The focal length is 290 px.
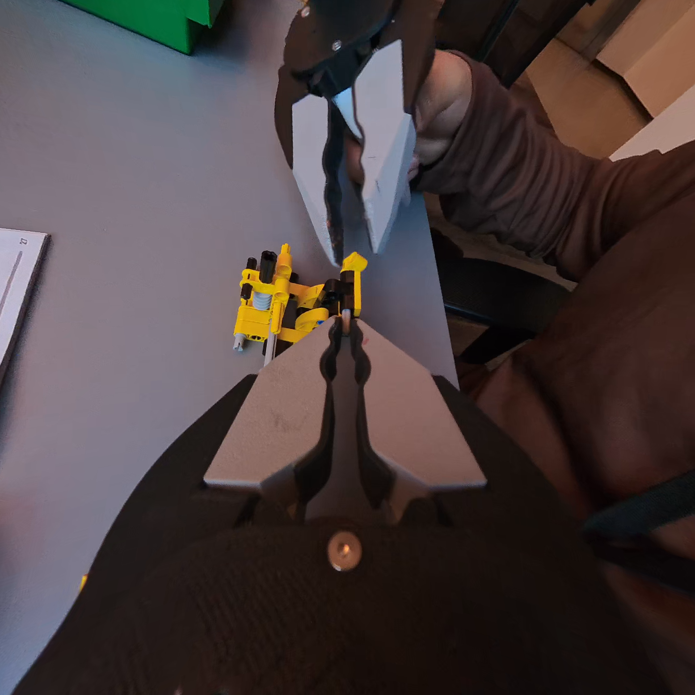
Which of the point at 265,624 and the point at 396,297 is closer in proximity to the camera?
the point at 265,624

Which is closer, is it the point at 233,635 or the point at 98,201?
the point at 233,635

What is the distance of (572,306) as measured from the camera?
25.4 cm

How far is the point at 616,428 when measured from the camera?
184mm

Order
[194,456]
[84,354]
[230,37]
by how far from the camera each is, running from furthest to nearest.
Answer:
1. [230,37]
2. [84,354]
3. [194,456]

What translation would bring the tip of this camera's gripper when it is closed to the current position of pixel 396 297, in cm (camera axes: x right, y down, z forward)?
(3.6, -2.2, 6.4)

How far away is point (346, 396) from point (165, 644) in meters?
0.133

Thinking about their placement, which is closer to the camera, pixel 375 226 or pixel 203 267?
pixel 375 226

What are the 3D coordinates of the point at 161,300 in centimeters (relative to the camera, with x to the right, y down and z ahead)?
(-9.9, -2.5, 15.5)

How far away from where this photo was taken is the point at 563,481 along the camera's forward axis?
0.670 feet

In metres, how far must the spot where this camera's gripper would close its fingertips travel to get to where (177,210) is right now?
0.129

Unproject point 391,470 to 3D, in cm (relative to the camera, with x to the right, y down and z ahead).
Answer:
(1.0, 2.8, 6.7)

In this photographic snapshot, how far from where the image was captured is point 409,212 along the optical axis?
0.865ft

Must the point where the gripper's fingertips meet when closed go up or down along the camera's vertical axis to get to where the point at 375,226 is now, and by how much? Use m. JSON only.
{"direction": "up", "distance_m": 0.045}

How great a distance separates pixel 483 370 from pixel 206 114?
14.47 inches

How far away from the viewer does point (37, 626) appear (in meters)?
0.098

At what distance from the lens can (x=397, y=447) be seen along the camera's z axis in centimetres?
7.2

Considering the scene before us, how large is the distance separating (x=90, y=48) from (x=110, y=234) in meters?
0.166

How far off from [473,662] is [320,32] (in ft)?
0.825

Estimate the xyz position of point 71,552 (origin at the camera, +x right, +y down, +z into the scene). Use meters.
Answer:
(-0.102, 0.075, 0.108)

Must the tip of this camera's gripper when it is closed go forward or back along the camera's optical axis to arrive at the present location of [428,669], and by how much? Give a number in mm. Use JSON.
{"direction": "back", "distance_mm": 114}

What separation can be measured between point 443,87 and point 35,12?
286mm

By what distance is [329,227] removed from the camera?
5.98 inches

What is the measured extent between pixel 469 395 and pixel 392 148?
0.238 meters

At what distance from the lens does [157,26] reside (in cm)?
22.4

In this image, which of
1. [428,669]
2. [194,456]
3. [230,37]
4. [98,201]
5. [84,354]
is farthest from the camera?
[230,37]

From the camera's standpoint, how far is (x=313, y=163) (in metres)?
0.159
